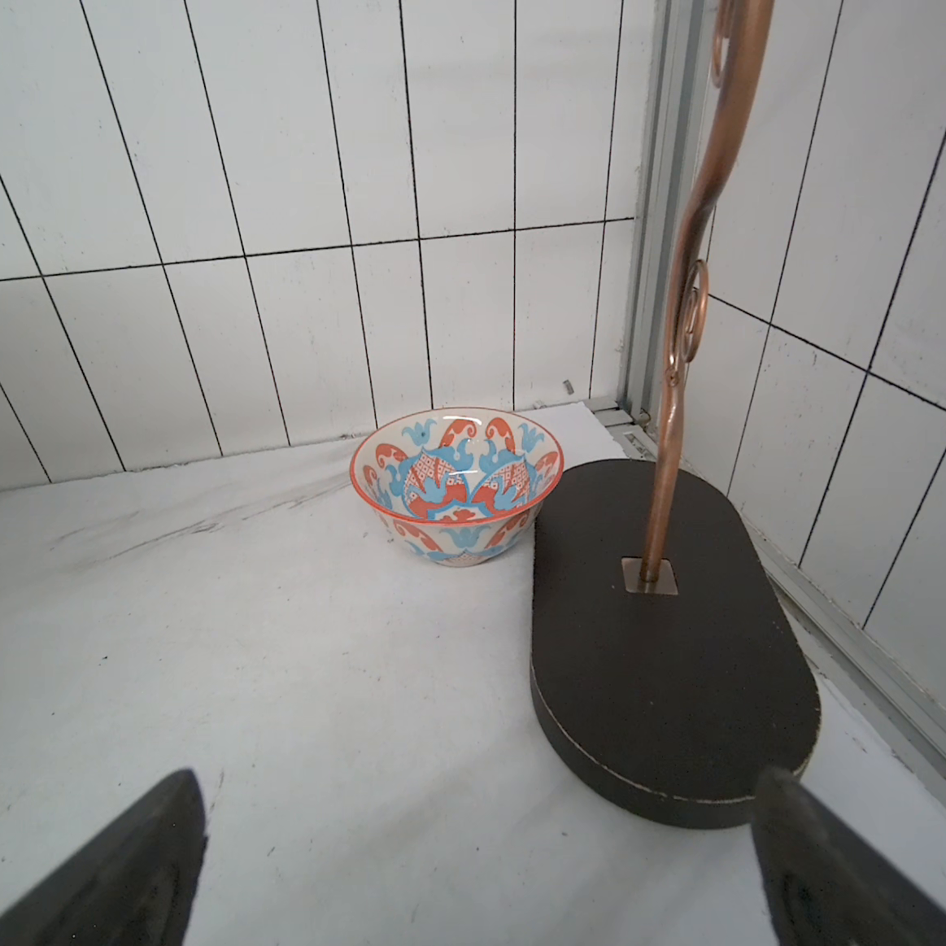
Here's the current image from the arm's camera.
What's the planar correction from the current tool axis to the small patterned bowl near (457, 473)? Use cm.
Move the gripper 1.9 cm to the left and 7.1 cm down.

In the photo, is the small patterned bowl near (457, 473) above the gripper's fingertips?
Yes.

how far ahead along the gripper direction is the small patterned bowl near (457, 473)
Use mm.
276 mm along the approach axis.

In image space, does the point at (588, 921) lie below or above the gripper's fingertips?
The point at (588, 921) appears below the gripper's fingertips in the 2D image.

